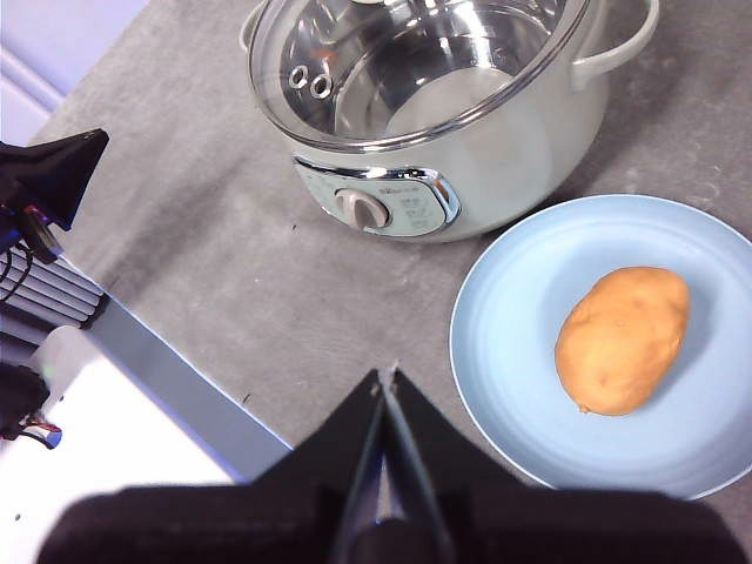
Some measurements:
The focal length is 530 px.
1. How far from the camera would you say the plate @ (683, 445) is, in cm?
roughly 31 cm
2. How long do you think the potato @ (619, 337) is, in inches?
roughly 4 in
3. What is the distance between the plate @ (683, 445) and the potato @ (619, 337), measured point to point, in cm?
roughly 8 cm
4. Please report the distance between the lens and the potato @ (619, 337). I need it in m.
roughly 0.29 m
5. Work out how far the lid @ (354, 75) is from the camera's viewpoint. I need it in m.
roughly 0.46 m
